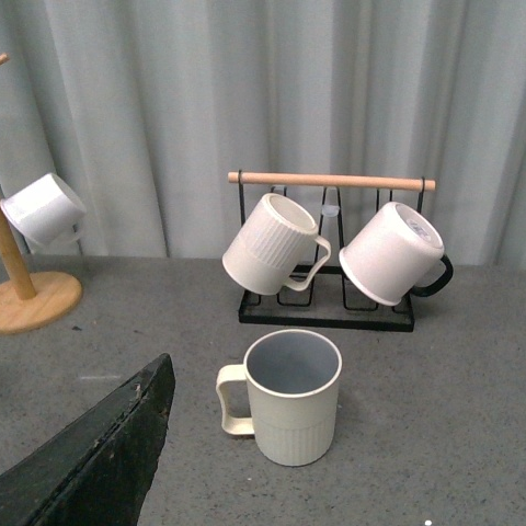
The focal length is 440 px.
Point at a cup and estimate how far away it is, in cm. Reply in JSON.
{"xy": [289, 396], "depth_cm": 34.0}
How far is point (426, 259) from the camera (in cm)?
47.2
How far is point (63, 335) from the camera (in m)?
0.543
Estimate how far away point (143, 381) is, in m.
0.085
